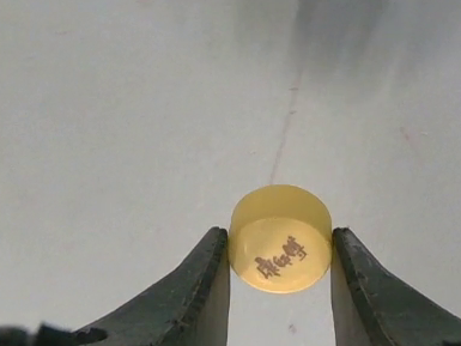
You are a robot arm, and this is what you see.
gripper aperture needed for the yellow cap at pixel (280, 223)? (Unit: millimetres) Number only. 27
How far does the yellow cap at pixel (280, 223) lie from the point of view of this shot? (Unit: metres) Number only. 0.130
